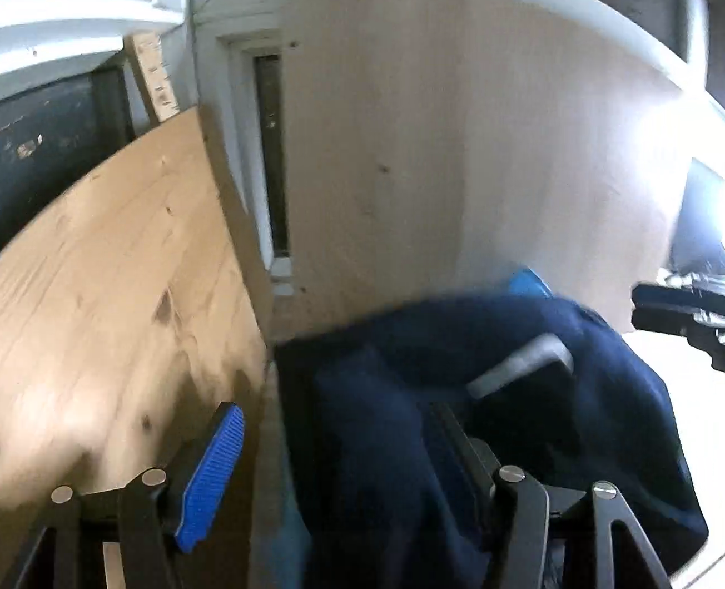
1. Please estimate how far the pale wood panel at pixel [450, 133] lies from the wooden tabletop at pixel [62, 300].
32.2 cm
2. How far back from the lens is the point at [345, 197]?
31.9 cm
3. What is the Euclidean distance between the point at [506, 129] and the point at [306, 249]?
24.1 cm
